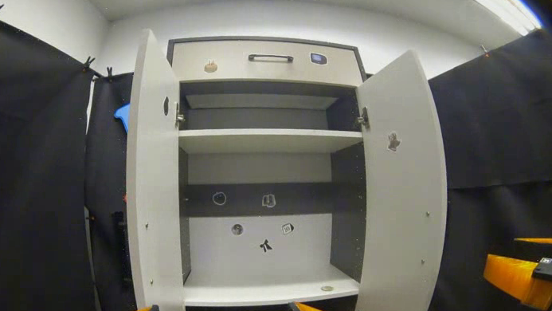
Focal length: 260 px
### Which of these two is further from the camera: the shoe cabinet at (264, 167), the spot at (229, 11)?
spot at (229, 11)

### How far is the spot at (176, 45) from me, looking through this camera? (Unit: centimeters)
62.9

### More than 93 cm between the camera and the spot at (432, 186)? Return a boolean.
False

### Which of the spot at (83, 131) and the spot at (389, 234) is the camera farther from?
spot at (83, 131)

### Is the spot at (339, 164) nearer the camera than the spot at (182, 153), or is it the reverse?
spot at (182, 153)

### I'm wondering how far the spot at (182, 153) is from the shoe cabinet at (264, 167). (Unit: centimeters)
29.6

### what is distance between the spot at (229, 11) and the spot at (176, 45)
(Unit: centimeters)
143.9

